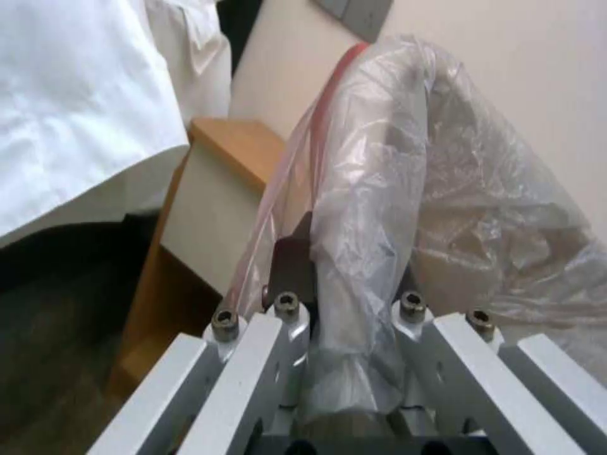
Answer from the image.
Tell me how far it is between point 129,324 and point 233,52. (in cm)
50.6 cm

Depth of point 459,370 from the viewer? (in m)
0.075 m

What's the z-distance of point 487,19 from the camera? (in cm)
65.6 cm

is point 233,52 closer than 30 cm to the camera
No

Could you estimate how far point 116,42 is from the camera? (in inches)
7.2 in

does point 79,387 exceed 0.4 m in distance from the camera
Yes

